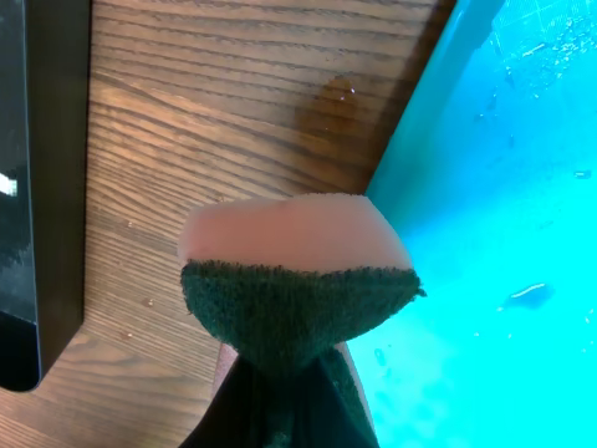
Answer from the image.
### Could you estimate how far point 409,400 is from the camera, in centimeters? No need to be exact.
Around 21cm.

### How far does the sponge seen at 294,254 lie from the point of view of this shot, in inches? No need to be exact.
Around 3in.

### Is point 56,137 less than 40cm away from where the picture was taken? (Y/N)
Y.

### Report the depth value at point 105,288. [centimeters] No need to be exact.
Around 23cm.

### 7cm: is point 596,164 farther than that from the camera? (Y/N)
Y.

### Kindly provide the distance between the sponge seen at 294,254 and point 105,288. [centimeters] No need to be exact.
Around 19cm.

